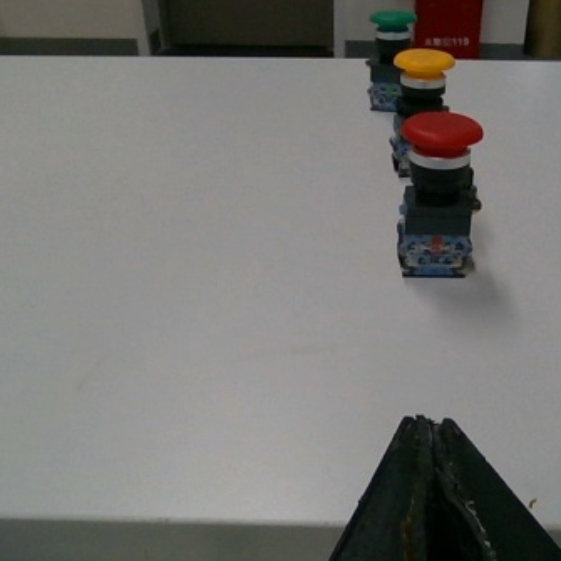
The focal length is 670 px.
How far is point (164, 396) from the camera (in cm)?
26.8
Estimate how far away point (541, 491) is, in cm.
22.9
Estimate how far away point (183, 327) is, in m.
0.307
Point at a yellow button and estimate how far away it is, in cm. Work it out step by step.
Pixel: (422, 62)
Edge pixels: (396, 64), (454, 64)
Size in the image = 454 − 396 = 58 px
Actual size ≈ 3.7 cm
Depth = focal length × actual size / size in the image = 670 × 3.7 / 58 = 42.7 cm
